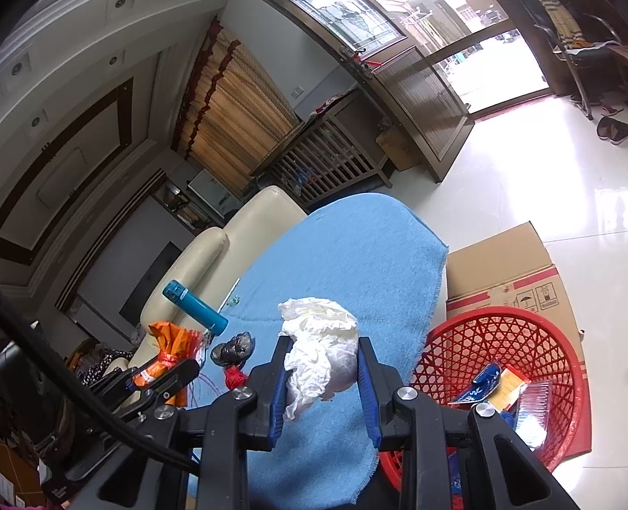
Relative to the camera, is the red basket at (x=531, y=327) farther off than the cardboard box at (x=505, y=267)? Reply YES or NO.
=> NO
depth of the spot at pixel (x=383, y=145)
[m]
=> 2.108
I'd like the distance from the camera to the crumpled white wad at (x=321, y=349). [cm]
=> 9.7
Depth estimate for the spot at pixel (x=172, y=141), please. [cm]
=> 426.6
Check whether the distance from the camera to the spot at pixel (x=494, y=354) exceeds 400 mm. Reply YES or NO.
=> NO
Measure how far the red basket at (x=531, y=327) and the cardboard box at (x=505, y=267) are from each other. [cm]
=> 23.7
